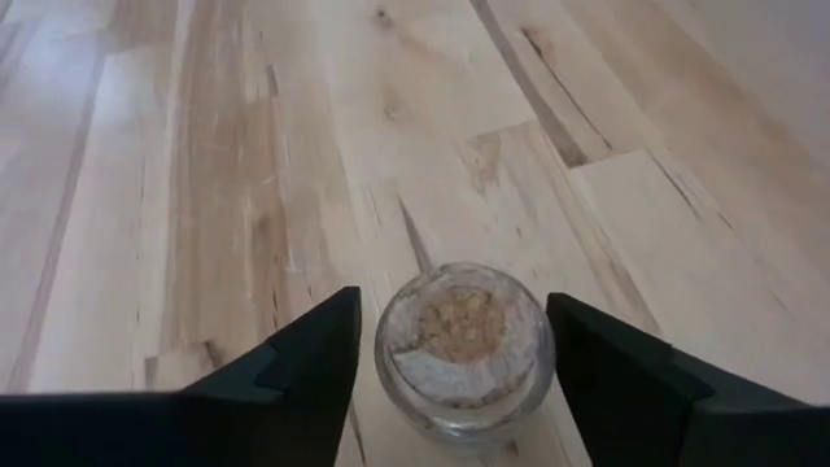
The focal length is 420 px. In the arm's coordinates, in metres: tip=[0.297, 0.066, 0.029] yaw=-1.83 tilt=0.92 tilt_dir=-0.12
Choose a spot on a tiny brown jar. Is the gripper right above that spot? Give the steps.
Tiny brown jar: pixel (461, 340)
Going straight down, the gripper lands at: (458, 308)
Error right in the image ~ 0.001 m
Error up in the image ~ -0.012 m
Image right, in the arm's axes = (cos(yaw), sin(yaw)) = (cos(-1.83), sin(-1.83)) = (-0.256, -0.967)
Image up, in the arm's axes = (-sin(yaw), cos(yaw)) = (0.967, -0.256)
Move = error right * image right + error up * image up = 0.001 * (-0.256, -0.967) + (-0.012) * (0.967, -0.256) = (-0.012, 0.002) m
Target = tip + move = (0.297, 0.066) + (-0.012, 0.002) = (0.285, 0.068) m
Distance to move = sqrt((-0.012)**2 + 0.002**2) = 0.012 m
Lined up (within 0.02 m)? 0.012 < 0.02, so yes
